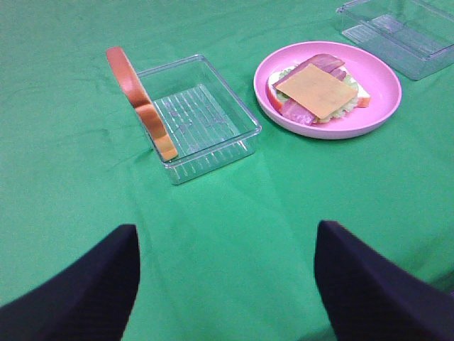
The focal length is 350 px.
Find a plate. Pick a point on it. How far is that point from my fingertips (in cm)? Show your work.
Where the fingertips would meet: at (225, 247), depth ~ 12.1 cm
Plate: at (374, 74), depth ~ 54.7 cm
Ahead = object depth - fingertip depth = 54.7 - 12.1 = 42.6 cm
Right of the fingertips ~ 23.1 cm
Down from the fingertips ~ -15.6 cm
Distance = sqrt(ahead**2 + right**2 + down**2) = sqrt(42.6**2 + 23.1**2 + (-15.6)**2) = 50.9 cm
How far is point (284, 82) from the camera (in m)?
0.52
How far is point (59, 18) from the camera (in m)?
0.75
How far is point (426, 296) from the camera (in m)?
0.07
